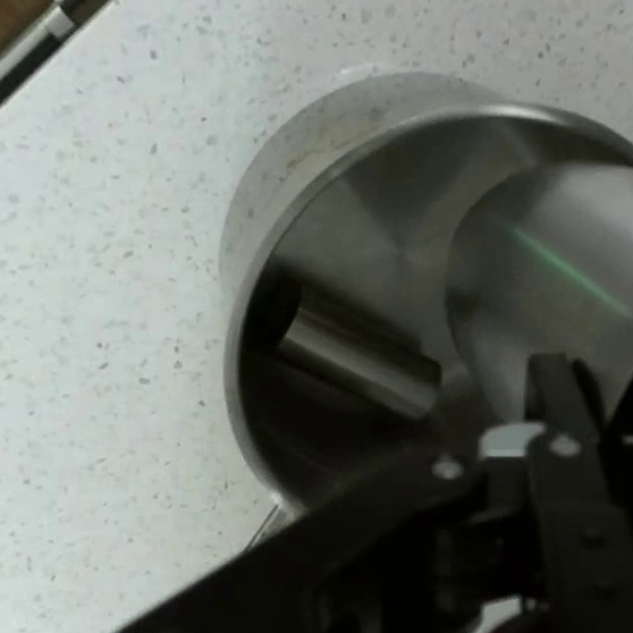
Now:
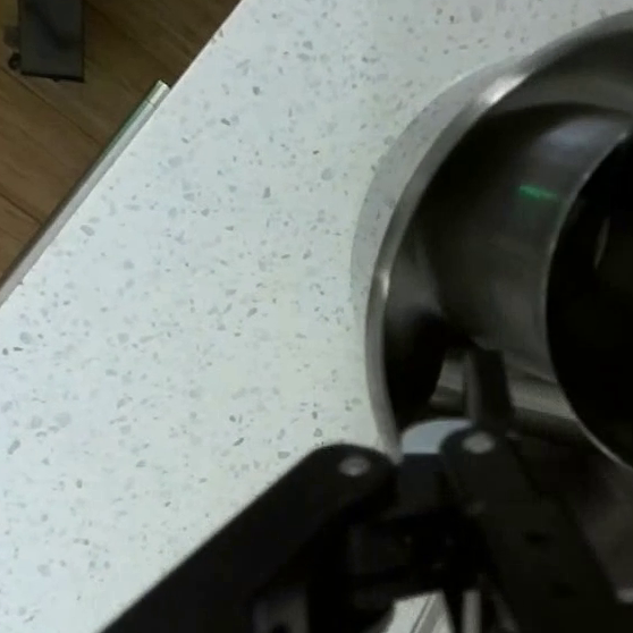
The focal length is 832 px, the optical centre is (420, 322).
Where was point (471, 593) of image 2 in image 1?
on the gripper
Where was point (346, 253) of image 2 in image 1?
[221, 212]
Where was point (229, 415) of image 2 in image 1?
[97, 342]
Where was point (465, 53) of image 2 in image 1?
[352, 50]
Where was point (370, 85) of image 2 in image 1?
[261, 66]
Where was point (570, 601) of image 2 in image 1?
on the gripper
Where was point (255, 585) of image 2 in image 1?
on the gripper
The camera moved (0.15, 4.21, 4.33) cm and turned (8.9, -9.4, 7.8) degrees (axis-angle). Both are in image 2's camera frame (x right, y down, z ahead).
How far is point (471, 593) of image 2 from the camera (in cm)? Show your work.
In image 1: it moves with the camera, so can't triangulate
Depth by eye ≈ 10.8 cm
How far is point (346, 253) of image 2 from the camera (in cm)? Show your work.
In image 1: (221, 212)
Lens distortion: small
Without the rotation = (221, 212) rotated by (-8.9, 9.4, -7.8) degrees = (358, 361)
Disparity in y = 361 − 253 = 108 px
Pixels from centre = 361 − 322 = 39 px
Depth = (focal length × move down − pixels from centre × move ahead) ÷ disparity = (832 × 4.21 − 39 × 4.33) ÷ 108 = (3502.72 − 168.87) ÷ 108 = 3333.85 ÷ 108 = 30.9 cm
